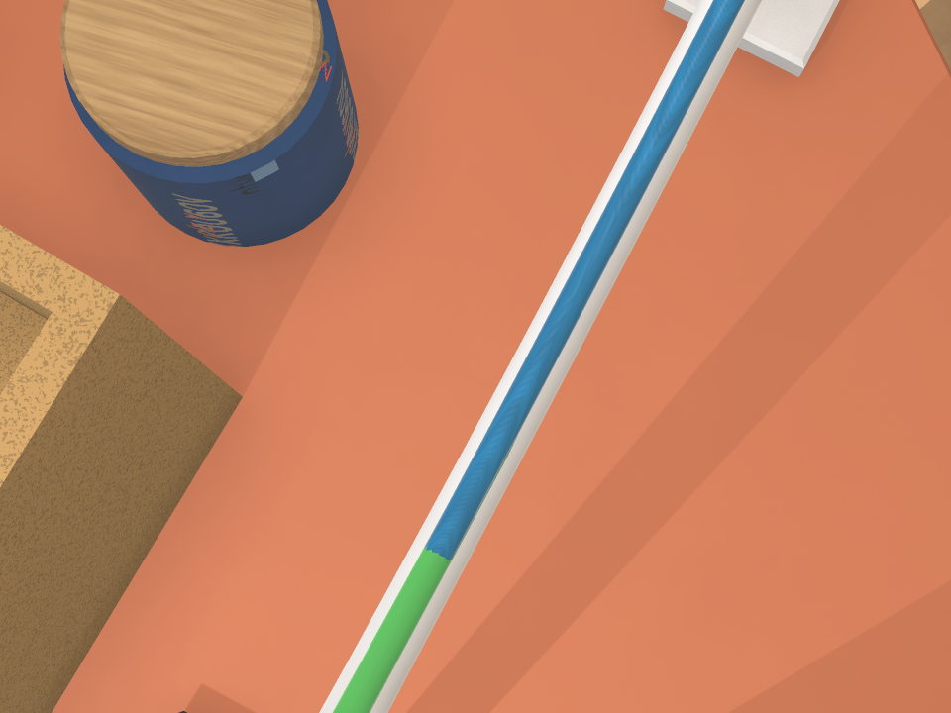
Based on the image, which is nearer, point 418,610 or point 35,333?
point 418,610

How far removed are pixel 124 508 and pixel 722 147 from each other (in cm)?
26.1

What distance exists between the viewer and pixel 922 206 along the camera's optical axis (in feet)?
2.126

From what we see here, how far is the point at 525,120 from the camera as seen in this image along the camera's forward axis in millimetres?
653

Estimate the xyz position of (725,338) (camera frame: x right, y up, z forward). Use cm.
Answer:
(9.3, 0.7, 64.1)

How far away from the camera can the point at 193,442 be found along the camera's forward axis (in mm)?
600

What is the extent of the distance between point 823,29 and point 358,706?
381mm

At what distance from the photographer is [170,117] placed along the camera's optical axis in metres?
0.524

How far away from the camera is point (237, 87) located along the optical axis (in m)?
0.525

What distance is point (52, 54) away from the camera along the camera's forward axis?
2.155ft

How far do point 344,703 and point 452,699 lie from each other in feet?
0.907

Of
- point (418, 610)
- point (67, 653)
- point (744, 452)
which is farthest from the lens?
point (744, 452)

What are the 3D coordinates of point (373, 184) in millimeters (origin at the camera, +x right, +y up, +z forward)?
(-38, 64, 650)

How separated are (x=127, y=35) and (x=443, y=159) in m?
0.157

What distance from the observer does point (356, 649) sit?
0.375 m

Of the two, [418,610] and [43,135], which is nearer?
[418,610]

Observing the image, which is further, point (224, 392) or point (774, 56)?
point (774, 56)

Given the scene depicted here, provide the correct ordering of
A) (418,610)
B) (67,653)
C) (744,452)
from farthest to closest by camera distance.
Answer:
(744,452) → (67,653) → (418,610)

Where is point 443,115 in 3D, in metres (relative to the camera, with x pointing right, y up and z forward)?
(-0.012, 0.091, 0.653)

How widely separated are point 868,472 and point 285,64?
0.865 ft

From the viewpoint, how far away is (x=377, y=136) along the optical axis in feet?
2.140

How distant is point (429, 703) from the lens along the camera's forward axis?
62.3cm
